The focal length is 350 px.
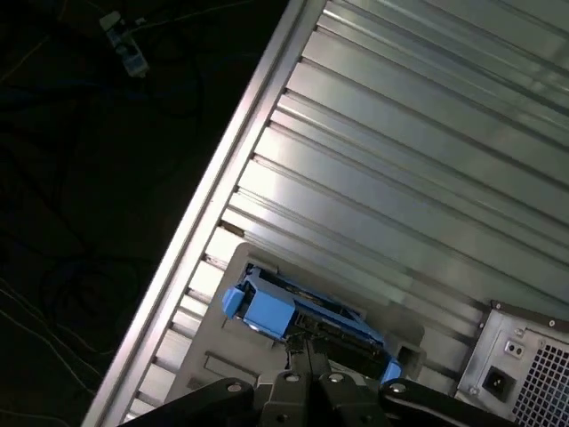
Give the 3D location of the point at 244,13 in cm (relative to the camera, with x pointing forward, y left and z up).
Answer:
(122.9, 13.9, 71.8)

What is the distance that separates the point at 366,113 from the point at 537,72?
20.1 centimetres

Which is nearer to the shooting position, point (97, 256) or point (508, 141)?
point (508, 141)

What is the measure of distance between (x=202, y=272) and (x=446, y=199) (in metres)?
0.275

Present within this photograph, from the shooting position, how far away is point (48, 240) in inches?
46.32

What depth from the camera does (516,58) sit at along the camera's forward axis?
1.286ft

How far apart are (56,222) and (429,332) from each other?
1231 mm

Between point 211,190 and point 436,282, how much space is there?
10.28 inches

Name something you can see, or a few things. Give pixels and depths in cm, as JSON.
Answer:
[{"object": "disk", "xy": [267, 310], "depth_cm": 21.4}]

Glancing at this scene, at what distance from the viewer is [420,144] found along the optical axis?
0.384m

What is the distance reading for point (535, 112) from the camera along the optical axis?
0.389 metres

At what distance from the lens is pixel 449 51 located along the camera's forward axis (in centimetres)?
39.0

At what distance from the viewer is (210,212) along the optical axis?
375mm

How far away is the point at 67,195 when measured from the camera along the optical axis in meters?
1.178

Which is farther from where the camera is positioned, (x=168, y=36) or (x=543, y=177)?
(x=168, y=36)

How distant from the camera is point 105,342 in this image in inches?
46.67

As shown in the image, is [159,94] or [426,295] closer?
[426,295]

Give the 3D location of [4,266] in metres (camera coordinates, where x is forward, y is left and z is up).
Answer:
(1.173, 0.947, -0.164)
